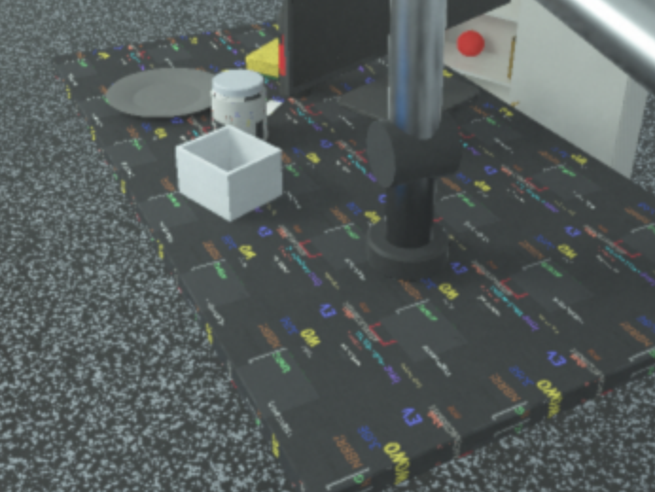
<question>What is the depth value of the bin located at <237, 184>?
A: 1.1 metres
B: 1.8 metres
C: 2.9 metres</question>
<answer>A</answer>
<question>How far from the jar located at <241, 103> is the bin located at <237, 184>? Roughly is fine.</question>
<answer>0.2 metres.</answer>
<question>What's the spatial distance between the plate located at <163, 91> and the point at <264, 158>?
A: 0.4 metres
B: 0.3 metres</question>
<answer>A</answer>
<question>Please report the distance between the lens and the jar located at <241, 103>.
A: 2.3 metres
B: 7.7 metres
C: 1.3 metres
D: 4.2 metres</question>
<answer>C</answer>
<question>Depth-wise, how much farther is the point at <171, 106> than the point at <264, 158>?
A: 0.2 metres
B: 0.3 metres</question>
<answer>B</answer>
